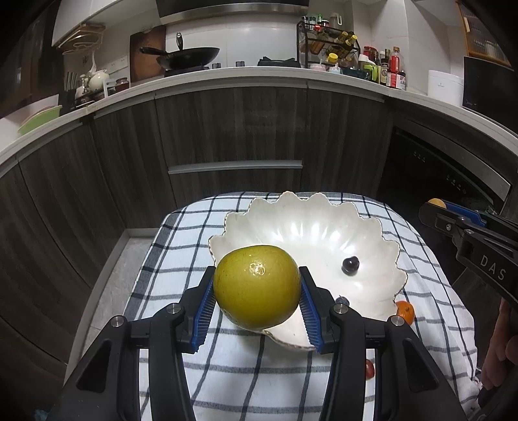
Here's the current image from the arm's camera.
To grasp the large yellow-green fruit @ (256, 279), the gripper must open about 4.3 centimeters.
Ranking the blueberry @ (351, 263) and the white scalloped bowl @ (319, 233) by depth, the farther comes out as the white scalloped bowl.
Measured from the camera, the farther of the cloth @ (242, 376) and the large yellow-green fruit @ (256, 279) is the cloth.
